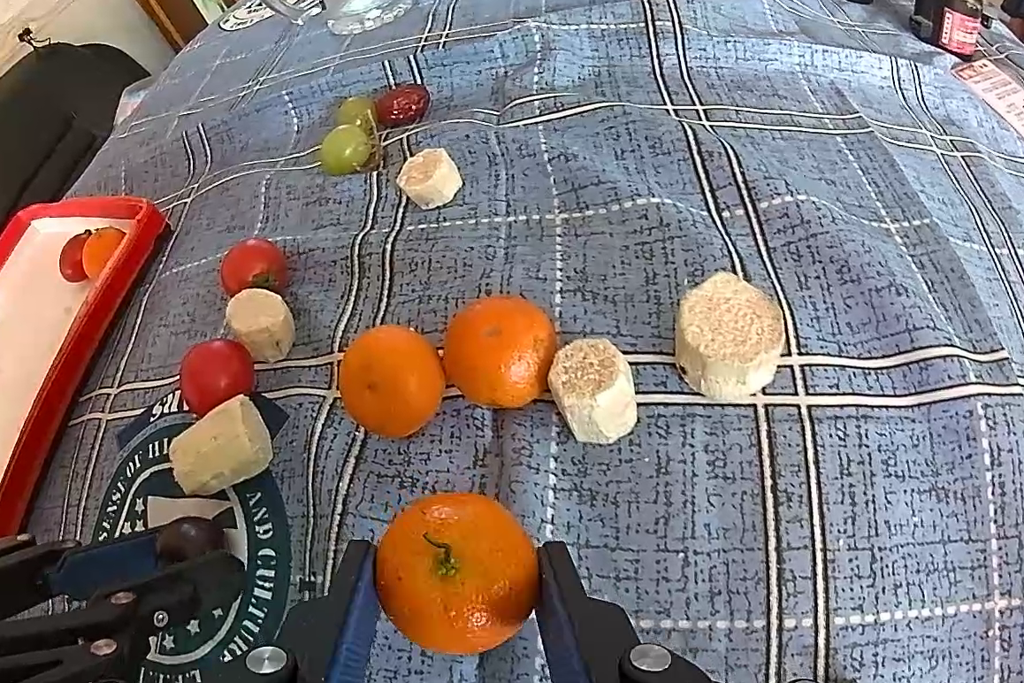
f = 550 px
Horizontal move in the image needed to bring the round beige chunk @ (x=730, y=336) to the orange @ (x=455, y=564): left.
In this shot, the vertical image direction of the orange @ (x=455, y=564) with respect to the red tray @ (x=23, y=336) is down.
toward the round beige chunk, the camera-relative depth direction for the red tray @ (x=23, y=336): closer
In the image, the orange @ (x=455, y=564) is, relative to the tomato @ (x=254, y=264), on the right.
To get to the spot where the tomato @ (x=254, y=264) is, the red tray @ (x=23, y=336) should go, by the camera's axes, 21.7 cm to the right, 1.0 cm up and 7.5 cm back.
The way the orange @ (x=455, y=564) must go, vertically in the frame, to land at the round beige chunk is up.
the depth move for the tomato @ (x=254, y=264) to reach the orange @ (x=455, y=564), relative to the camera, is closer
